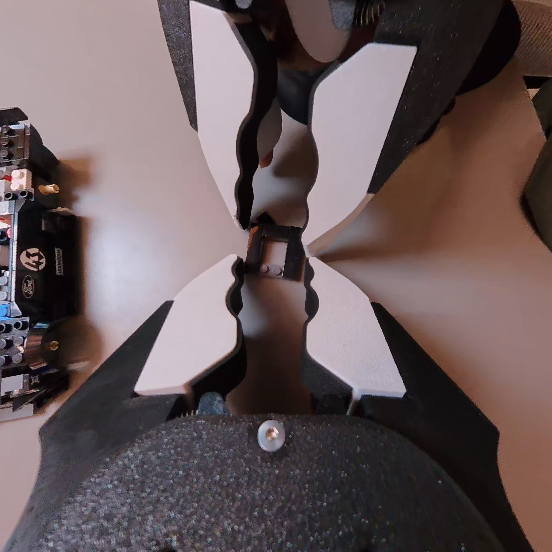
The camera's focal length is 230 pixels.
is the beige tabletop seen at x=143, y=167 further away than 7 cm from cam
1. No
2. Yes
2
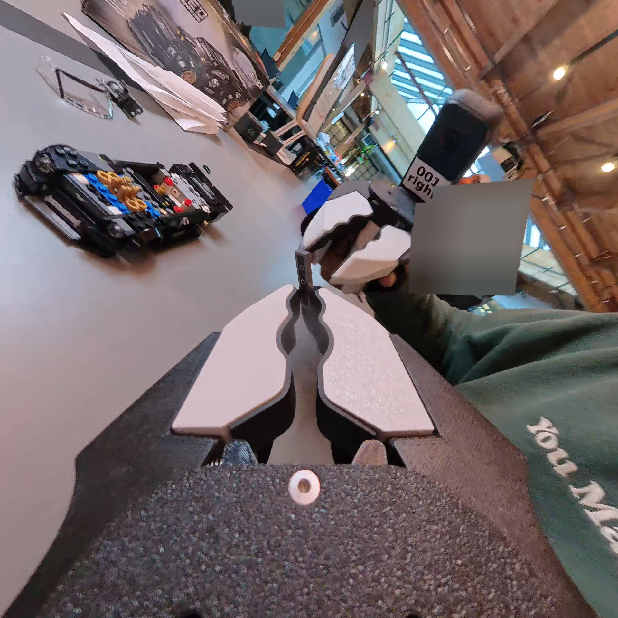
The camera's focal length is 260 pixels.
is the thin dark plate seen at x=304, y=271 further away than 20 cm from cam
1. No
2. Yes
1
